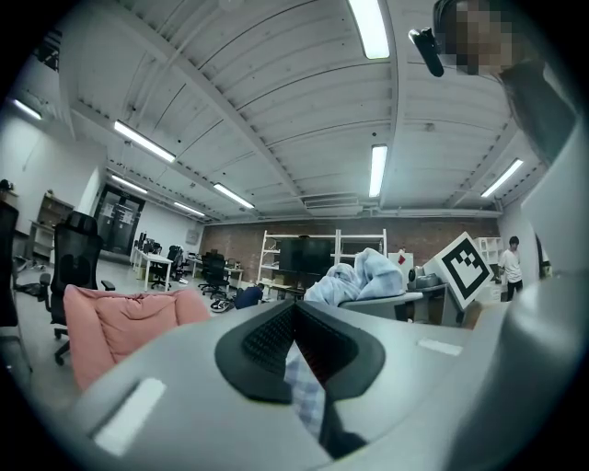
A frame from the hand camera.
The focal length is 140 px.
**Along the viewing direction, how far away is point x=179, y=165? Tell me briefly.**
2.47 m.

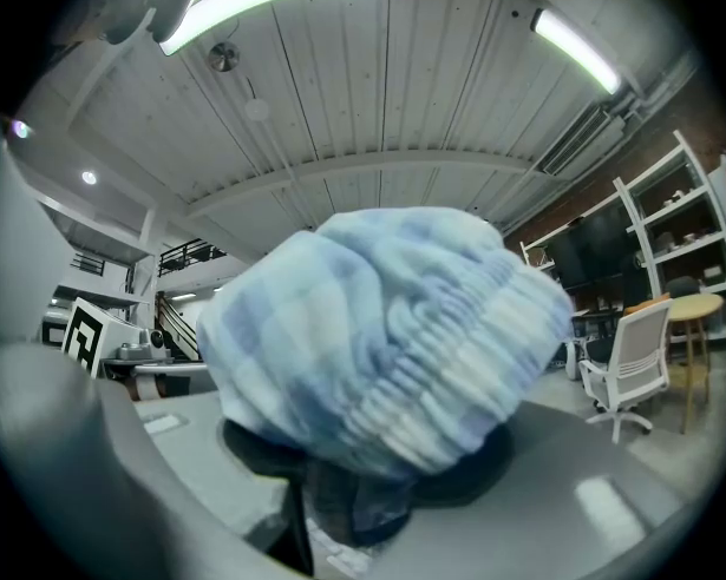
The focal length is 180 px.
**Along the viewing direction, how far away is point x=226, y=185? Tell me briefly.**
1.79 m.

